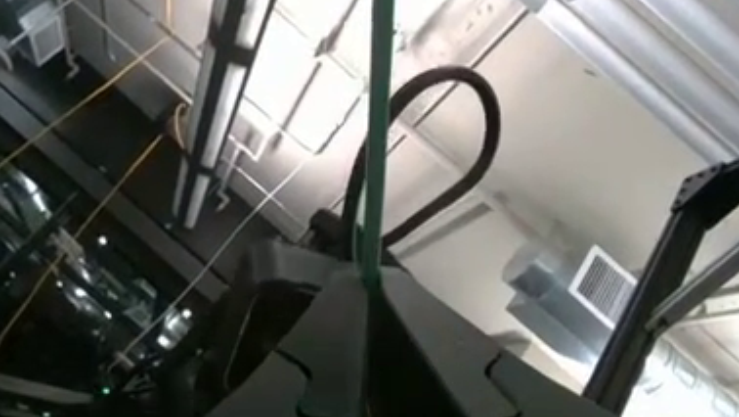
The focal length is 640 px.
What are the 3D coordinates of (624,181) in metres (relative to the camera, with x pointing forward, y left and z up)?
(2.642, -1.023, 0.113)

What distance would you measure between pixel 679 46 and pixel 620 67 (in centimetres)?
15.8

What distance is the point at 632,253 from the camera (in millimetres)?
2952

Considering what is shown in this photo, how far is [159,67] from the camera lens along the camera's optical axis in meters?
4.464

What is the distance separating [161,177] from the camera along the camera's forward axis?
484.9cm

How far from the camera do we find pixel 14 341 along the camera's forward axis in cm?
417.6

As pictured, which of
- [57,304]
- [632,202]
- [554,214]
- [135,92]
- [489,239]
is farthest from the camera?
[135,92]

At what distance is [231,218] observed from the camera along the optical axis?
485.7cm

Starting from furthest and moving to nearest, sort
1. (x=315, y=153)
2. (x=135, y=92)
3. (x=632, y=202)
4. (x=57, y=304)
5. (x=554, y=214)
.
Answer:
(x=135, y=92)
(x=57, y=304)
(x=315, y=153)
(x=554, y=214)
(x=632, y=202)

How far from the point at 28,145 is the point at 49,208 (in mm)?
506

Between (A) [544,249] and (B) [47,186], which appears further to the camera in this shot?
(B) [47,186]

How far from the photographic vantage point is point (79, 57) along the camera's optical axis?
188.80 inches

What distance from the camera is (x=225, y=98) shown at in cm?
281.1

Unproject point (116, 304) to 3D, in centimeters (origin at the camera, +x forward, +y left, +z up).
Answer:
(449.5, 185.6, -70.1)

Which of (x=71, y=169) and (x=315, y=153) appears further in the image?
(x=71, y=169)

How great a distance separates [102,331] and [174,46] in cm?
209.9

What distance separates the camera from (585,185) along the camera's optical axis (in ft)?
9.075

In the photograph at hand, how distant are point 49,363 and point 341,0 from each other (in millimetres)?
3264

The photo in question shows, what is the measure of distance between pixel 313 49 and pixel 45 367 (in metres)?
2.955

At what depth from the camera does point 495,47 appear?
7.935ft

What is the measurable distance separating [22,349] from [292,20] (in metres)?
3.030

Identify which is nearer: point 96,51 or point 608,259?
point 608,259

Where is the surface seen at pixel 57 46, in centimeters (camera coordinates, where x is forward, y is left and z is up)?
(465.4, 241.3, 125.4)
